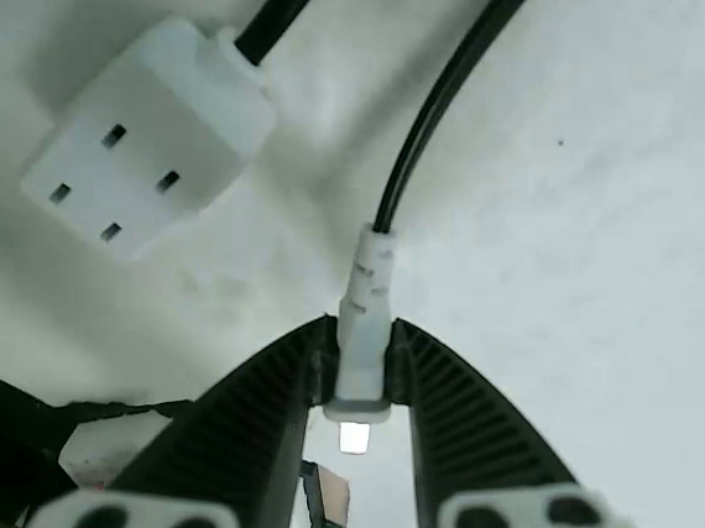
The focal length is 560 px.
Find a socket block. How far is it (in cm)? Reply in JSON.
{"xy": [149, 131], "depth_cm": 10.2}
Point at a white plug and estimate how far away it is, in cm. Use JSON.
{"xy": [369, 281], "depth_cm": 11.6}
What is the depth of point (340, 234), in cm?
13.2
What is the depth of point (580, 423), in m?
0.16
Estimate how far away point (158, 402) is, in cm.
20.0
